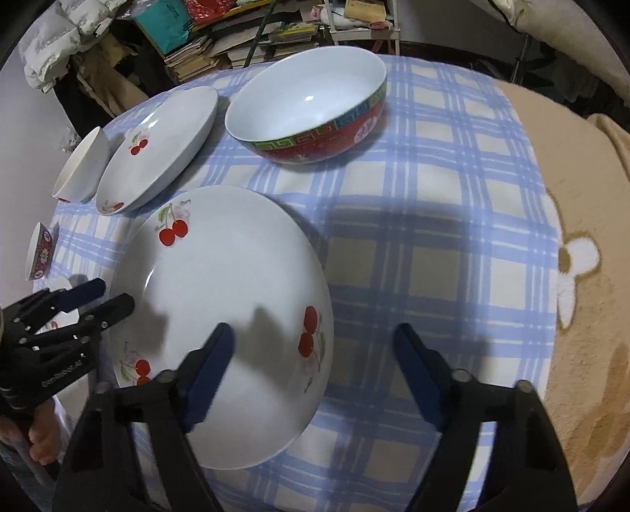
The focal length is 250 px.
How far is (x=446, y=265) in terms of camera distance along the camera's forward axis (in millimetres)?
124

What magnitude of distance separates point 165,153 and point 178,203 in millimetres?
125

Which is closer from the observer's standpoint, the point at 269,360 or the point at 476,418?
the point at 476,418

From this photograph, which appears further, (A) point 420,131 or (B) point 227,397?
(A) point 420,131

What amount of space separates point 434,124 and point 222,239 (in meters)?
0.183

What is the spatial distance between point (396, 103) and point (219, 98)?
205 millimetres

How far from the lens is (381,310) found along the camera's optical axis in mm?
128

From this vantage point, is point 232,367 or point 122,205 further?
point 122,205

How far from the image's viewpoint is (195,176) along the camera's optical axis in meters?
0.195

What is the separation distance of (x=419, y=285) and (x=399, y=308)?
0.017 meters

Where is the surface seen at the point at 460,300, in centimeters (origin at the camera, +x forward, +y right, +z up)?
(11.6, 8.0, -2.4)

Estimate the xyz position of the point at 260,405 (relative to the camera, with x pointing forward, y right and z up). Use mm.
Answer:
(122, -32, -88)

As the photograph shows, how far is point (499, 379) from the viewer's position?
0.311 ft

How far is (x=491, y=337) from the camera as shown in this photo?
4.12 inches

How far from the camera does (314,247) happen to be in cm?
14.8

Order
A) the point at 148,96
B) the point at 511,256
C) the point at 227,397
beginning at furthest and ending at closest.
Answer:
the point at 148,96, the point at 227,397, the point at 511,256

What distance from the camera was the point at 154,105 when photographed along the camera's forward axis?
0.295 m

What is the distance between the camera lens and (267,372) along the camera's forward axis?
0.430ft

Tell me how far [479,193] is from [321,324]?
12.7cm

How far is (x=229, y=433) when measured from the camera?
11.4cm

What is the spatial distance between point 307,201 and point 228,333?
9.7cm

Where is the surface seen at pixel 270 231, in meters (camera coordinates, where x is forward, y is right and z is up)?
(0.142, -0.026, 0.014)

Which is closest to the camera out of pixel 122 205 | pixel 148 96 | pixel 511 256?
pixel 511 256
